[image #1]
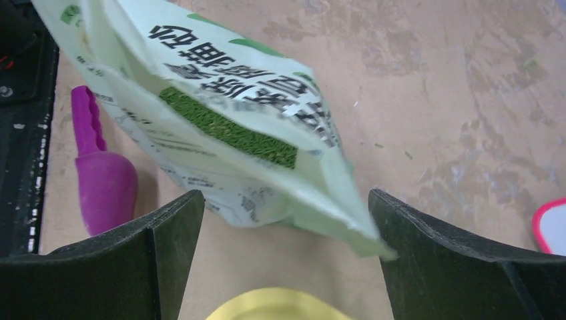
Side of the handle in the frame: left.
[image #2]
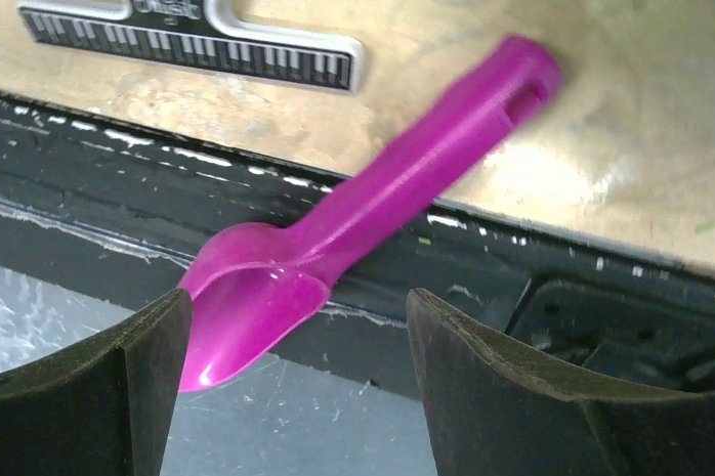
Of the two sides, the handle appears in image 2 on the right.
